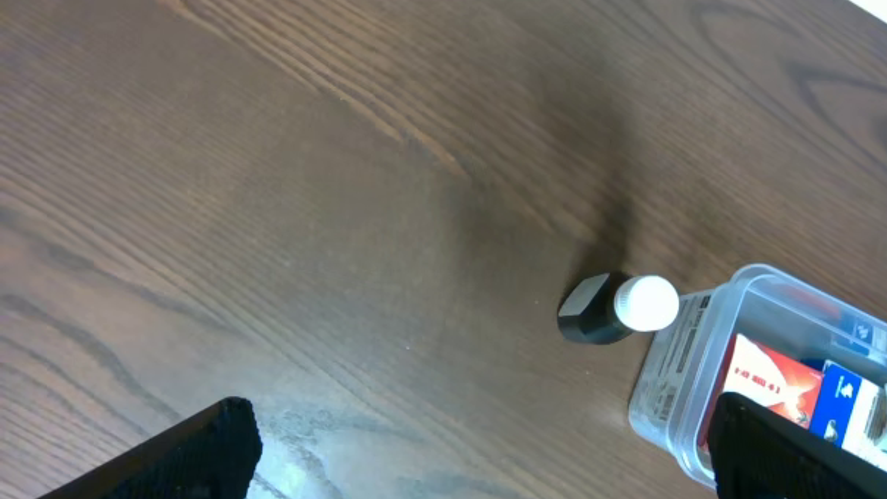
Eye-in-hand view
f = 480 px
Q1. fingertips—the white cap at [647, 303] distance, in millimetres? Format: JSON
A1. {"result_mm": 187}

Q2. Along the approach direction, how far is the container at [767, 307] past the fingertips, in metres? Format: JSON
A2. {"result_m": 0.200}

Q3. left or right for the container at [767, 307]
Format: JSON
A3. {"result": "right"}

